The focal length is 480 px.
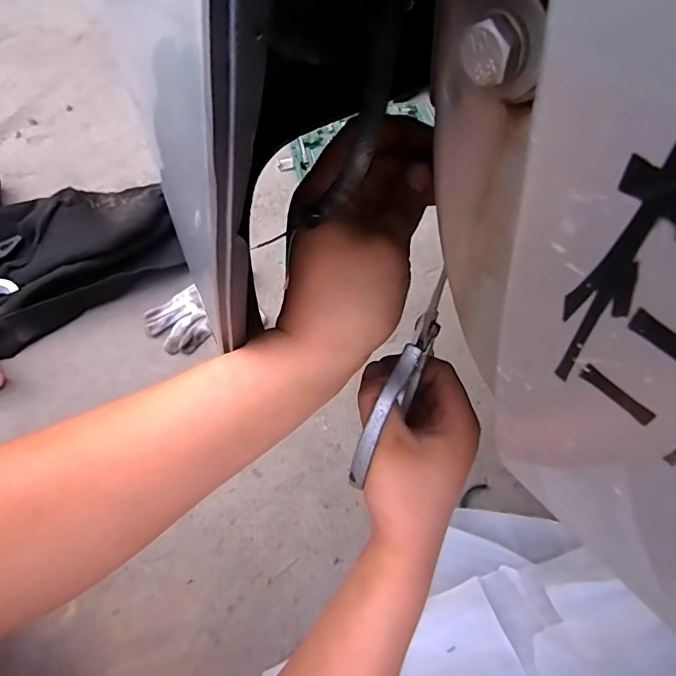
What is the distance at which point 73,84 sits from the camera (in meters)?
1.181

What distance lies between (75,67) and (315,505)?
1.182 metres

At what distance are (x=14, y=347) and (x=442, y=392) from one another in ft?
2.301

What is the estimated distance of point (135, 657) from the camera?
549mm

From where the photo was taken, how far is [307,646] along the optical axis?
1.003ft

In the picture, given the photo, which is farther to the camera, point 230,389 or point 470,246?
point 230,389

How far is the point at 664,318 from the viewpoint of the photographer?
0.269 feet

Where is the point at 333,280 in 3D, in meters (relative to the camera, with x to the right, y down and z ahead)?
(0.000, -0.029, 0.259)

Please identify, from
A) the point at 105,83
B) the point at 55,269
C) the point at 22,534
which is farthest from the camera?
the point at 105,83

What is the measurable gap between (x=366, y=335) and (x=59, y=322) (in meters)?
0.698

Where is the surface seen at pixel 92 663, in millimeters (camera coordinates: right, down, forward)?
(-276, 376, 550)

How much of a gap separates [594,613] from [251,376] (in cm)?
46.6

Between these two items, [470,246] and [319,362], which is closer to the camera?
[470,246]

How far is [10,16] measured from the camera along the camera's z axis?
4.528 ft

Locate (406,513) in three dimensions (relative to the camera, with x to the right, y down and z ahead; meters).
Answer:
(0.047, 0.117, 0.302)

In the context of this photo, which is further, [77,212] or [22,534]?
[77,212]

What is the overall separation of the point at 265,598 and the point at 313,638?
305 mm

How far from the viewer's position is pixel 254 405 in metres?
0.264

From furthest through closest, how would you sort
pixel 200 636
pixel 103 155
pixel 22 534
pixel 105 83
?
pixel 105 83, pixel 103 155, pixel 200 636, pixel 22 534

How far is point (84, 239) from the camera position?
81.8 cm

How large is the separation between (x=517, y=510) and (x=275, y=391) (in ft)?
1.586

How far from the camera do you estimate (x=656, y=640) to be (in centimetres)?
44.1

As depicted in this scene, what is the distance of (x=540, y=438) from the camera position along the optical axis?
30.9 cm
